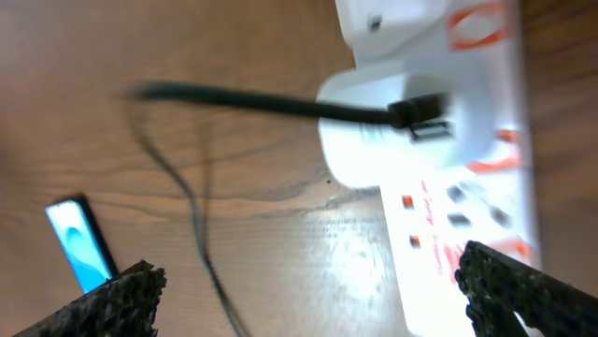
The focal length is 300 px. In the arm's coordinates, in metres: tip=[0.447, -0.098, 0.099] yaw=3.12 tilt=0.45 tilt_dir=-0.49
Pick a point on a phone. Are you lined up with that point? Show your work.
Phone: pixel (69, 213)
Where the gripper would land: (365, 186)
Error right in the picture ≈ -0.319 m
Error up in the picture ≈ -0.071 m
Picture right, in the arm's axes = (cos(yaw), sin(yaw)) = (cos(3.12), sin(3.12)) = (-1.000, 0.022)
Picture up, in the arm's axes = (-sin(yaw), cos(yaw)) = (-0.022, -1.000)
Move = error right · picture right + error up · picture up = -0.319 · (-1.000, 0.022) + (-0.071) · (-0.022, -1.000) = (0.321, 0.064) m
Target = tip + move = (0.447, -0.098) + (0.321, 0.064) = (0.768, -0.034) m
Distance to move = √(0.321² + 0.064²) = 0.327 m
Lined up (within 0.02 m)? 0.327 ≥ 0.02, so no
